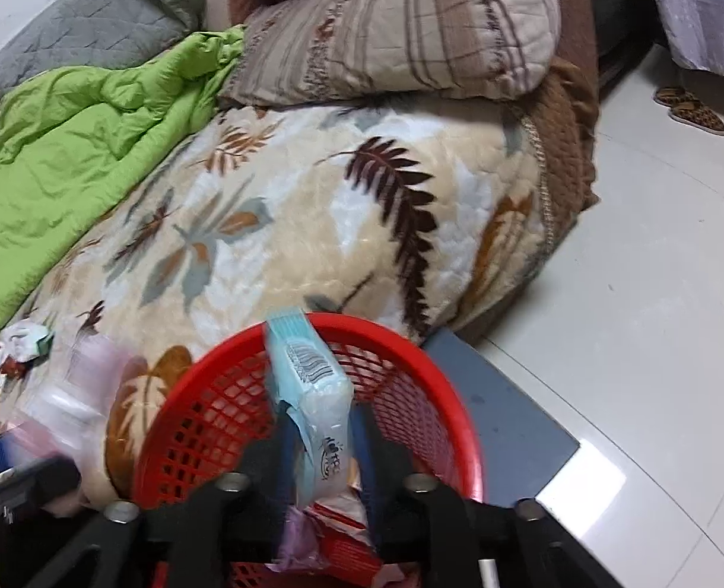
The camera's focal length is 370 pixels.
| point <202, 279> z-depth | 295 millimetres |
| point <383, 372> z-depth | 210 millimetres |
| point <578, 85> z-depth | 321 millimetres |
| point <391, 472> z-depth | 84 millimetres |
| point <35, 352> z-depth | 333 millimetres |
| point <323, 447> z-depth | 115 millimetres |
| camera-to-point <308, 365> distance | 127 millimetres |
